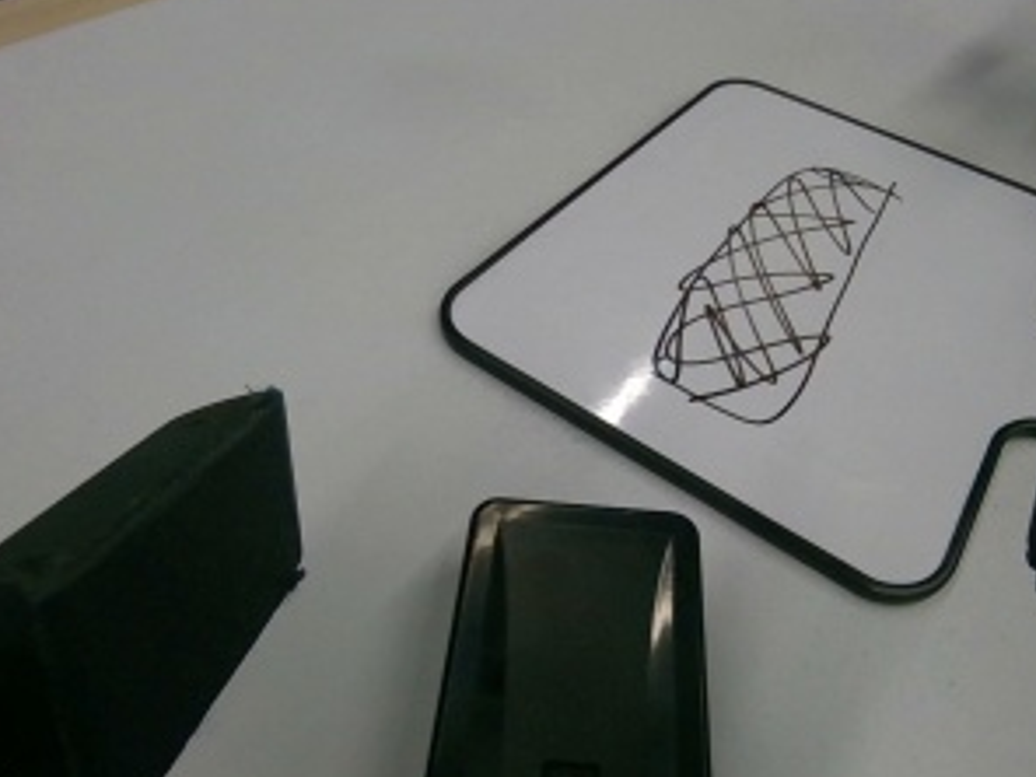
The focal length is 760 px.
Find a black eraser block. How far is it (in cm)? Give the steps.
Location: (572, 691)
Edge pixels: (453, 644), (701, 644)
Apparent size = 701 - 453 = 248 px
Physical size ≈ 4.8 cm
Distance = focal length × physical size / apparent size = 760 × 4.8 / 248 = 14.7 cm
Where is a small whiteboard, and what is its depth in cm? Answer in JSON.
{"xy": [768, 306], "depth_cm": 25.1}
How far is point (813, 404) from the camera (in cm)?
22.4
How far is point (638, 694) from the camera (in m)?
0.139
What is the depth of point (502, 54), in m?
0.358
